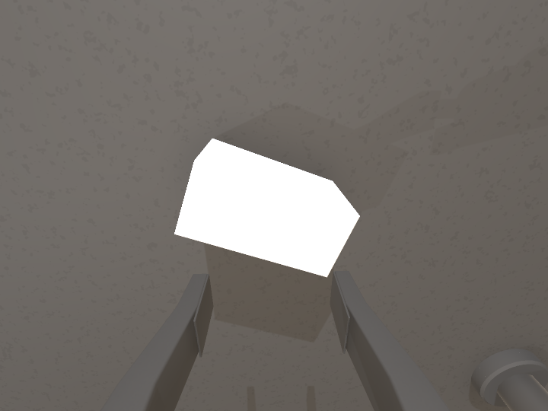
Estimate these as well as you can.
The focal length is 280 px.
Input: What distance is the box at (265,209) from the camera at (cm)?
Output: ~18.4 centimeters
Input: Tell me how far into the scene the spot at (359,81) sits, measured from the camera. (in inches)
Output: ~9.0 inches
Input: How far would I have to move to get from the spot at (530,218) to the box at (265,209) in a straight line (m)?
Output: ~0.290 meters
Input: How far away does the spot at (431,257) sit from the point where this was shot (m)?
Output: ~0.302 meters
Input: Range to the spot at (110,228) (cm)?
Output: ~26.8 centimeters
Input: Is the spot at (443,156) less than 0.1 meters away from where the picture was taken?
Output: no
